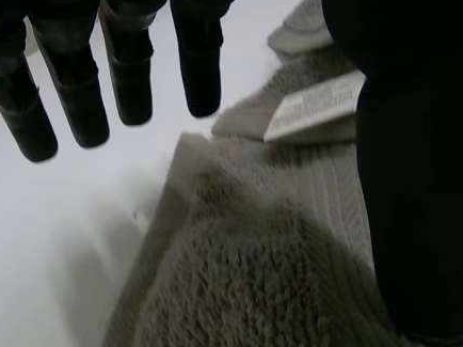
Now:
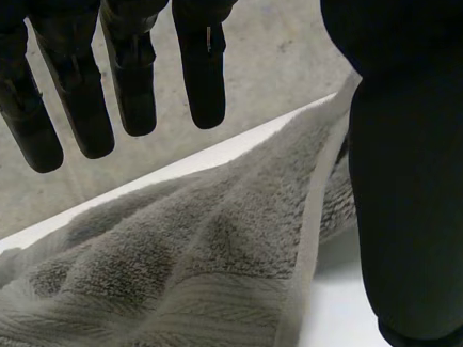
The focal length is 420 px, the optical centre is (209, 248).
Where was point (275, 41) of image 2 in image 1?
out of view
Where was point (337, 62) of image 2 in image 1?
out of view
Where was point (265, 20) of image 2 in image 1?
out of view
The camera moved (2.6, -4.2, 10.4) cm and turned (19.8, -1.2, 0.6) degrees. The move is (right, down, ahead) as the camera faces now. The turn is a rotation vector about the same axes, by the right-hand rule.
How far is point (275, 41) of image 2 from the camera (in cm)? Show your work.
Same point in image 1: out of view, so can't triangulate
Depth ≈ 69.4 cm
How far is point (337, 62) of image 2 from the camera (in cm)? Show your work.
Same point in image 1: out of view, so can't triangulate
Depth ≈ 76.6 cm
